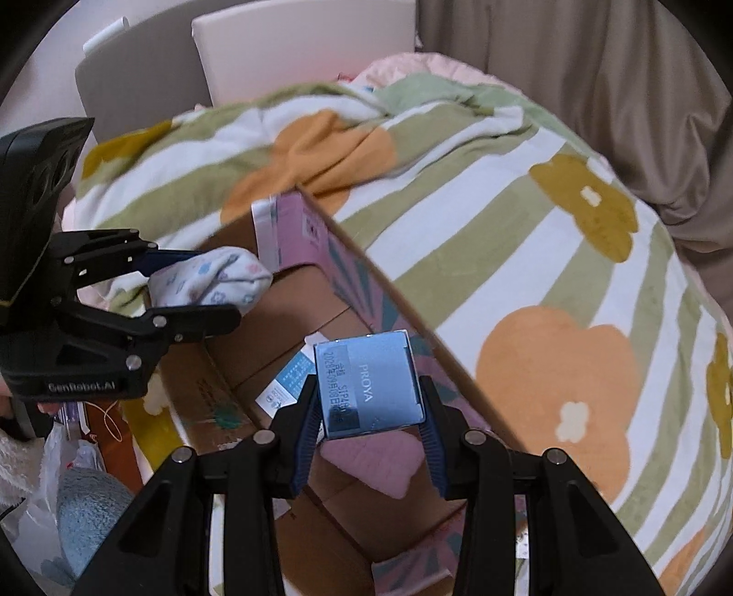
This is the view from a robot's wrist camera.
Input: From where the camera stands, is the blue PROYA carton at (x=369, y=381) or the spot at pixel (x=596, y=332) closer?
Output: The closer one is the blue PROYA carton at (x=369, y=381).
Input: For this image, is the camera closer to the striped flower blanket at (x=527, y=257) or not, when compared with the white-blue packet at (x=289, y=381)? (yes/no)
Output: no
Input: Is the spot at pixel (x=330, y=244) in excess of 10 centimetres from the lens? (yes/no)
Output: yes
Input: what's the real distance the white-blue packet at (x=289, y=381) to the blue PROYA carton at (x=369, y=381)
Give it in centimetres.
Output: 15.3 centimetres
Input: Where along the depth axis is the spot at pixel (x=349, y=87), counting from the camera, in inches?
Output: Roughly 13.7 inches.
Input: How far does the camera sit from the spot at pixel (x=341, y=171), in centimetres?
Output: Depth: 35.4 centimetres.
